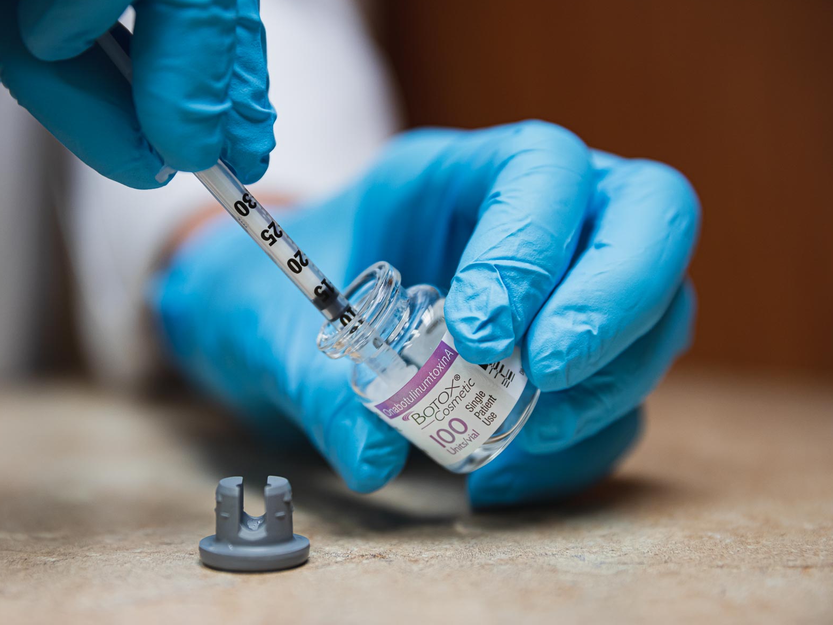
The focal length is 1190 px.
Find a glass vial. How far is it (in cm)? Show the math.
Location: (428, 373)
Opposite edges: (346, 295), (504, 447)
Span in the image = √((504 - 346)² + (447 - 295)²) = 219 px
Actual span ≈ 3.9 cm
Depth = focal length × actual span / span in the image = 1190 × 3.9 / 219 = 21.2 cm
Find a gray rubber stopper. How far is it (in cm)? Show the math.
Location: (253, 531)
Opposite edges: (200, 540), (309, 540)
Span in the image = 309 - 200 = 109 px
Actual span ≈ 1.8 cm
Depth = focal length × actual span / span in the image = 1190 × 1.8 / 109 = 19.7 cm
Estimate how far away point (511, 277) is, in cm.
21.2
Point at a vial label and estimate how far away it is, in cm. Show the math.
Location: (454, 403)
Opposite edges: (395, 427), (522, 372)
Span in the image = √((522 - 395)² + (427 - 372)²) = 138 px
Actual span ≈ 2.4 cm
Depth = focal length × actual span / span in the image = 1190 × 2.4 / 138 = 20.7 cm
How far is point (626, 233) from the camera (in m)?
0.225
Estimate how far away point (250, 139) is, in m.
0.221
